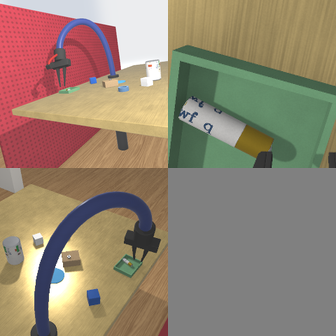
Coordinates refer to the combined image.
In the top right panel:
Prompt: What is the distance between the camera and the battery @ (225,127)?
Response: Estimated at 6.5 inches.

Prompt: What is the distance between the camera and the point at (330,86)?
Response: Estimated at 6.2 inches.

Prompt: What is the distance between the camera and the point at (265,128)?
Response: Estimated at 6.8 inches.

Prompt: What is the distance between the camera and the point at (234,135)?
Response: Estimated at 6.4 inches.

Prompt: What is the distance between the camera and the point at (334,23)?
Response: Estimated at 6.0 inches.

